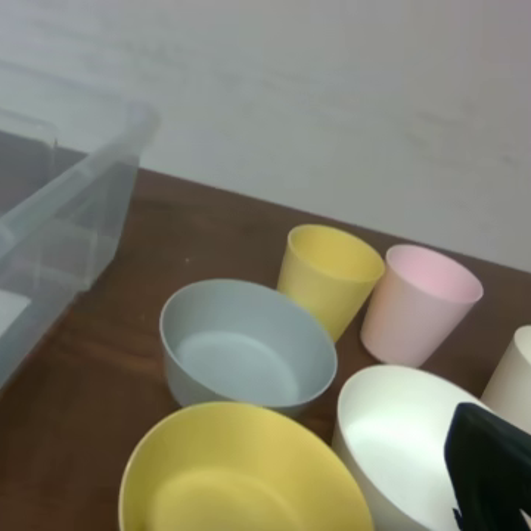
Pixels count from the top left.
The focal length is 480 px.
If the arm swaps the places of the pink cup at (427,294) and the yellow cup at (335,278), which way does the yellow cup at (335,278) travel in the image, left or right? right
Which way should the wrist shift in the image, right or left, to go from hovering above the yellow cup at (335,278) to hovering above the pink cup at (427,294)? right
